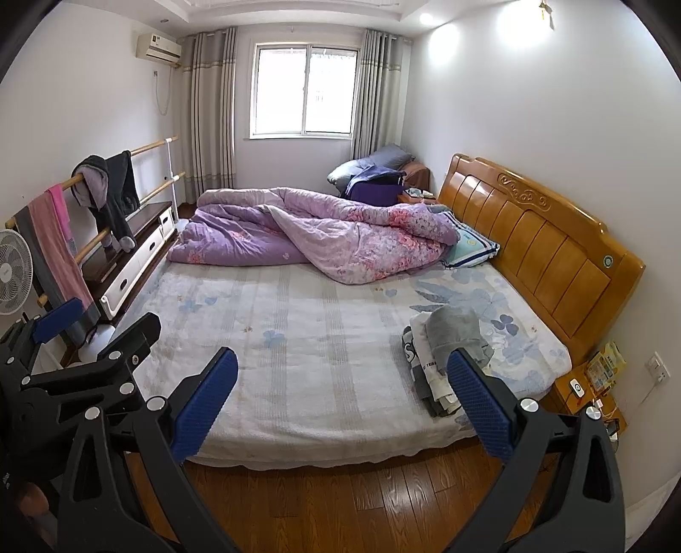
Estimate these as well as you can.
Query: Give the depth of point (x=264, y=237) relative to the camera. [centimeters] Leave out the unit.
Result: 137.5
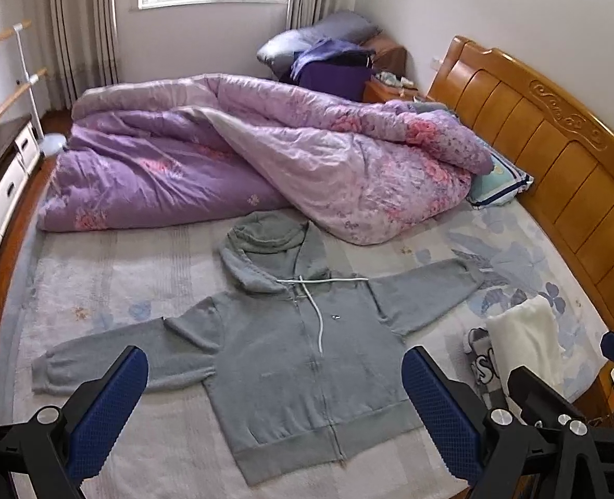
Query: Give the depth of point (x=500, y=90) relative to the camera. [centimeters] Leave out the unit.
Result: 130.7
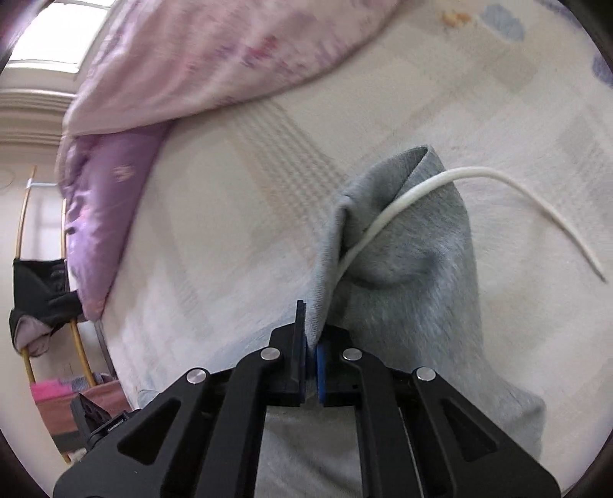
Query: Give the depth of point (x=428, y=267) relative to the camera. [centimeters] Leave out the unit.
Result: 13.0
